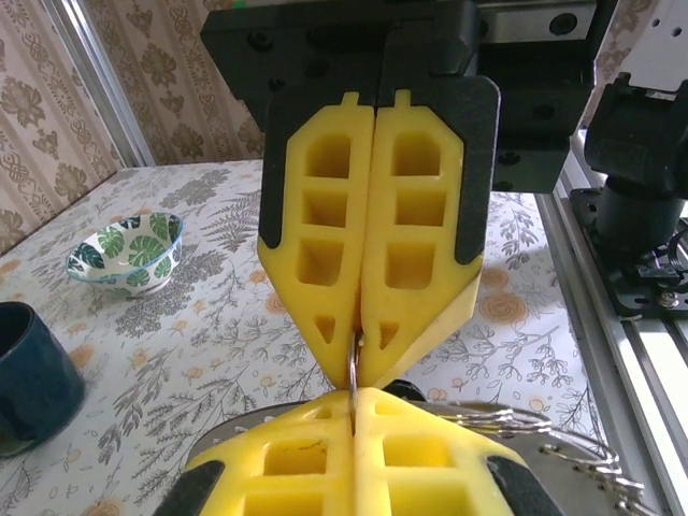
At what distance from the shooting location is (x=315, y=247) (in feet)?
0.325

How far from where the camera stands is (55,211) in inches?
26.46

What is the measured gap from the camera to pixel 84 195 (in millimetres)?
726

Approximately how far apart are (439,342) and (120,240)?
48.1 centimetres

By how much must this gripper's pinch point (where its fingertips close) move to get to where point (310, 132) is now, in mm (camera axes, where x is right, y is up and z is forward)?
(-11, 64, 4)

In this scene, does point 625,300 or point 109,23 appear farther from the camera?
point 109,23

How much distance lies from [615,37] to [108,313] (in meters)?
0.720

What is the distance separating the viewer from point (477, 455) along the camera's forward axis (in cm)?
6.4

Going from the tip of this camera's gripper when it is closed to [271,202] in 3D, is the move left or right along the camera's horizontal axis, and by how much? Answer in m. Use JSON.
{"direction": "left", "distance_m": 0.020}

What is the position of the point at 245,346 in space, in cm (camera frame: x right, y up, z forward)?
(-9.1, -7.8, 37.1)

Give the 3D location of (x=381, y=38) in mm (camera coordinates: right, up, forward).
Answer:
(8, 54, 101)

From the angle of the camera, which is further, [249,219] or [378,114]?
[249,219]

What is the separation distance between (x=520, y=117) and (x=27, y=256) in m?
0.661

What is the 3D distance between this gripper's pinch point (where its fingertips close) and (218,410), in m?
0.263

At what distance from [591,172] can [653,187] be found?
20.7cm

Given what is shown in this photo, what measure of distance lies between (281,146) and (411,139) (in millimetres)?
31

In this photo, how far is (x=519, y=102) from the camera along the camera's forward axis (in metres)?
0.117

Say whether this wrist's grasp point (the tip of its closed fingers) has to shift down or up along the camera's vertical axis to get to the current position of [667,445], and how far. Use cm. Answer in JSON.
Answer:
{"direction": "down", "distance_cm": 8.0}

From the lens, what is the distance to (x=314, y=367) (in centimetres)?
34.2

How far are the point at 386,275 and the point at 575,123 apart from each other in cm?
7.6

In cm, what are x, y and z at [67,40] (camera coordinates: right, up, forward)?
(-46.2, 36.0, 68.3)

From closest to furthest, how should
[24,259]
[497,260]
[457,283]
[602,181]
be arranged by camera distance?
[457,283]
[497,260]
[602,181]
[24,259]

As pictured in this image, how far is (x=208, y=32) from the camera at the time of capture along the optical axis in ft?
0.359

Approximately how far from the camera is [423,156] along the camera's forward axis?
0.096m

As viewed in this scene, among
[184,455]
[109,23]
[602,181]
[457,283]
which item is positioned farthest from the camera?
[109,23]

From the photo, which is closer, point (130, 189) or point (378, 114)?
point (378, 114)

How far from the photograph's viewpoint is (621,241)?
0.373 m
